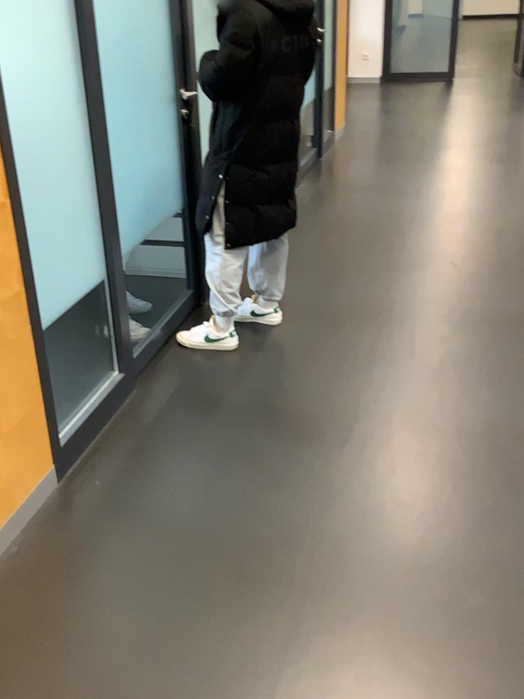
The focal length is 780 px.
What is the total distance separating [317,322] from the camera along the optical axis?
3624mm

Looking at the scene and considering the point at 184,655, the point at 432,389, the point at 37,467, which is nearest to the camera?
the point at 184,655

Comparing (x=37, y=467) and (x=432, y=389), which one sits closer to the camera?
(x=37, y=467)

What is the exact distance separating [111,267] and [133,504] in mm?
859

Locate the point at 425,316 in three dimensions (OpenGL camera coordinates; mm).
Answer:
(750, 157, -3648)

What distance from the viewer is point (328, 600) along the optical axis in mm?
2059

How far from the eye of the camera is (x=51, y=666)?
1.88 m

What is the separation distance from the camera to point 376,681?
1834 millimetres

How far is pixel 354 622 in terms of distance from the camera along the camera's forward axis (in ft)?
6.53

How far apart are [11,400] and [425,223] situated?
325 centimetres

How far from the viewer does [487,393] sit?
2.99m

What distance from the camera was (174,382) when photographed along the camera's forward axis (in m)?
3.15

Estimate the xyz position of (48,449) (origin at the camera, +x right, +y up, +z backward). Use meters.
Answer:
(-0.69, -0.32, -2.51)

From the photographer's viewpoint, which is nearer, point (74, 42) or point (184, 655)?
point (184, 655)

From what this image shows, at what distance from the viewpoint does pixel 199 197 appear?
3.38 m

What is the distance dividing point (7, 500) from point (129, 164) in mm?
1942

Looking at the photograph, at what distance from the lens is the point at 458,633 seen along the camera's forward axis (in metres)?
1.96

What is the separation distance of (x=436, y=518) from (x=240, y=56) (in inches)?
71.2

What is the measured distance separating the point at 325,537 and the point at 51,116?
60.4 inches

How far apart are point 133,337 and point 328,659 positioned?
5.94 ft

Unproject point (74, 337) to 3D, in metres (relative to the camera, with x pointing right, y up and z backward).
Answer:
(-0.85, 0.05, -3.51)

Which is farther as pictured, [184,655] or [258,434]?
[258,434]

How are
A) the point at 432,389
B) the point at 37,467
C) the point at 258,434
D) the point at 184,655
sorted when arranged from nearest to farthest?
the point at 184,655, the point at 37,467, the point at 258,434, the point at 432,389
